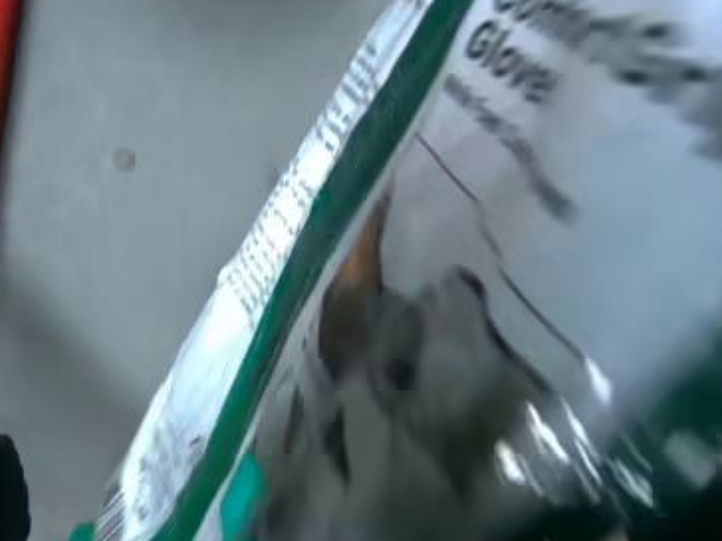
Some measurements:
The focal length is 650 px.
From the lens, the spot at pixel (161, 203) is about 19 centimetres away.
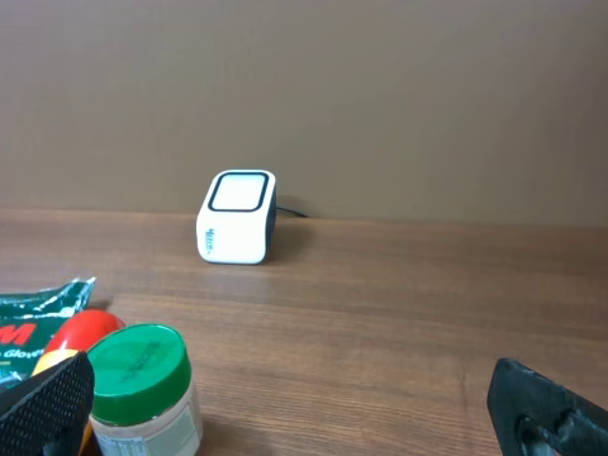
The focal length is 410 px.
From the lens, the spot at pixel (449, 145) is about 57 centimetres away.
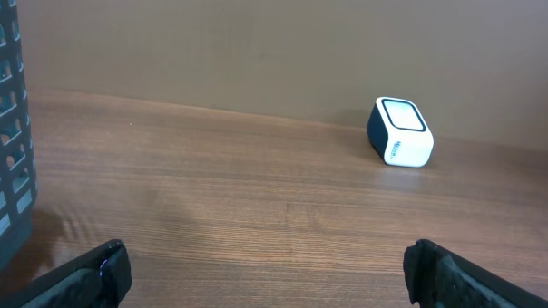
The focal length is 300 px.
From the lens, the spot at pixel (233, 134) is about 54 centimetres away.
